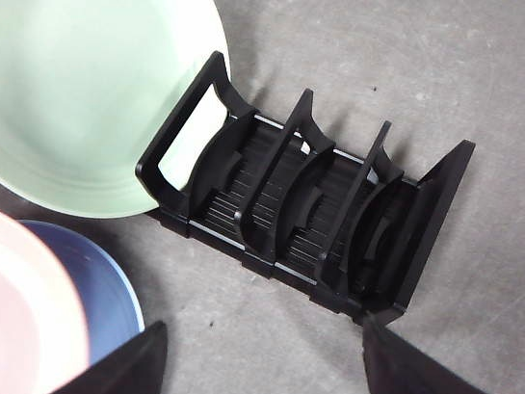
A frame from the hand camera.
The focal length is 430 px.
- lateral correction for the black dish rack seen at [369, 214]: right 7.6 centimetres
- lateral correction for the blue plate seen at [106, 291]: left 11.1 centimetres
- lateral correction for the green plate seen at [65, 87]: left 12.6 centimetres
- lateral correction for the pink plate seen at [16, 341]: left 16.4 centimetres
- remaining stroke from the jaw tips to the black dish rack: 18.9 centimetres
